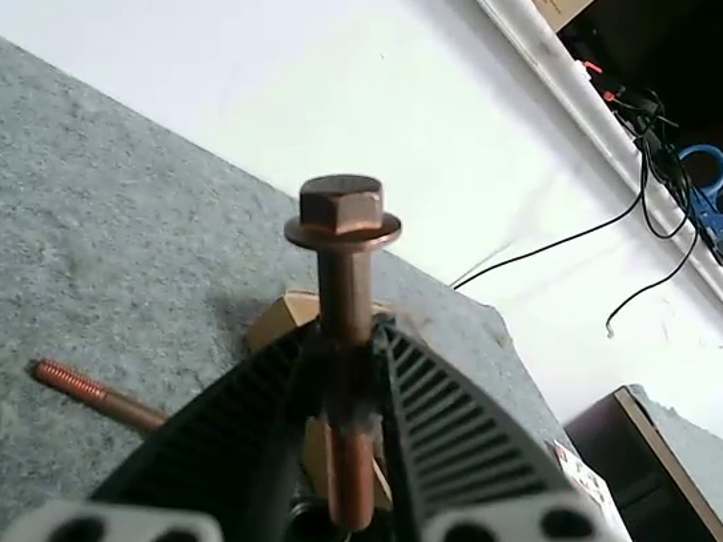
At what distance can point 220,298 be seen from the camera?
370 millimetres

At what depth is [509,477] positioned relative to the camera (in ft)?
0.286

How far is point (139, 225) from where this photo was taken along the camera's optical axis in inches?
14.13

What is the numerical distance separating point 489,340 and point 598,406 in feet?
1.864

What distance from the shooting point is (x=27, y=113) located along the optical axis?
0.349 metres

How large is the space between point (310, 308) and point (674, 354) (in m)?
0.950

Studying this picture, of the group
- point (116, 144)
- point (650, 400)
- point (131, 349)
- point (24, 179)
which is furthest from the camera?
point (650, 400)

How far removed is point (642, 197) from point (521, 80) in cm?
26.0

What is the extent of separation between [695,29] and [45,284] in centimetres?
80.1

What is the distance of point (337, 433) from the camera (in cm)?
11.7

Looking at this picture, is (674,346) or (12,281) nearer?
(12,281)

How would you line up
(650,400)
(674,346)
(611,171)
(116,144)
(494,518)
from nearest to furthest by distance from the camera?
(494,518)
(116,144)
(611,171)
(674,346)
(650,400)

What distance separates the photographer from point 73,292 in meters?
0.284

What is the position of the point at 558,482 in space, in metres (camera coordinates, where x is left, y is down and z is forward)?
(-0.027, 0.029, 0.085)

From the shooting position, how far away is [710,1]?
0.731 meters

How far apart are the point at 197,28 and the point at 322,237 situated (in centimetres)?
38.2

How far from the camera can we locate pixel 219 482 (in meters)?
0.089

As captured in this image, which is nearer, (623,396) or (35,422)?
(35,422)

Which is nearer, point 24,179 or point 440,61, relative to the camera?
point 24,179

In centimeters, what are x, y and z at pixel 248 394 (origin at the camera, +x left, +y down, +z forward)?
(2.0, 2.2, 10.7)

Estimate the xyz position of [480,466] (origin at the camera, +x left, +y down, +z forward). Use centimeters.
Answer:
(-1.7, 2.9, 9.0)

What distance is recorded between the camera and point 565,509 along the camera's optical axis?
78 millimetres

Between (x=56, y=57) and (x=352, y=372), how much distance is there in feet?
1.291
